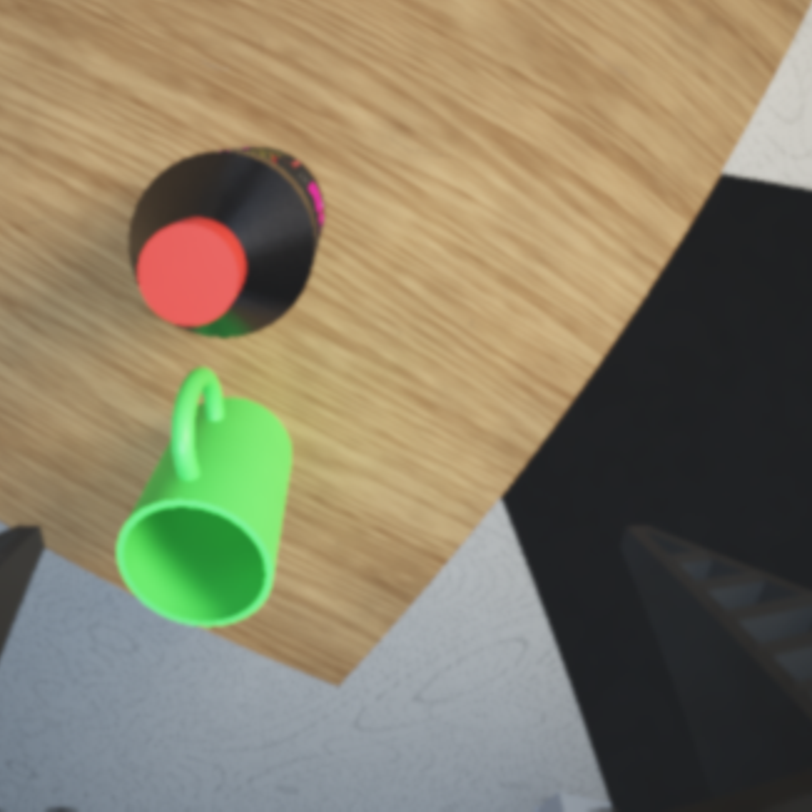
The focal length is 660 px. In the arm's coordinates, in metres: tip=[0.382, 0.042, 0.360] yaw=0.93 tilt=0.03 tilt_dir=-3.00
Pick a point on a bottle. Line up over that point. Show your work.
Bottle: pixel (207, 255)
Where the gripper would land: (342, 249)
Gap right in the picture ≈ -0.037 m
Gap up in the picture ≈ 0.026 m
Picture right, in the arm's axes = (cos(yaw), sin(yaw)) = (cos(0.93), sin(0.93)) = (0.598, 0.802)
Picture up, in the arm's axes = (-sin(yaw), cos(yaw)) = (-0.802, 0.598)
Move = gap right × picture right + gap up × picture up = -0.037 × (0.598, 0.802) + 0.026 × (-0.802, 0.598) = (-0.043, -0.014) m
Target = tip + move = (0.382, 0.042) + (-0.043, -0.014) = (0.339, 0.028) m
Length of the move = √((-0.043)² + (-0.014)²) = 0.045 m
Lined up before the move (within 0.02 m)? 0.045 ≥ 0.02, so no
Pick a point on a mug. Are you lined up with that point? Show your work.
Mug: pixel (227, 479)
Where the gripper would land: (342, 249)
Gap right in the picture ≈ -0.051 m
Gap up in the picture ≈ -0.088 m
Picture right, in the arm's axes = (cos(yaw), sin(yaw)) = (cos(0.93), sin(0.93)) = (0.598, 0.802)
Picture up, in the arm's axes = (-sin(yaw), cos(yaw)) = (-0.802, 0.598)
Move = gap right × picture right + gap up × picture up = -0.051 × (0.598, 0.802) + (-0.088) × (-0.802, 0.598) = (0.040, -0.094) m
Target = tip + move = (0.382, 0.042) + (0.040, -0.094) = (0.422, -0.052) m
Length of the move = √(0.040² + (-0.094)²) = 0.102 m
Lined up (within 0.02 m)? 0.102 ≥ 0.02, so no
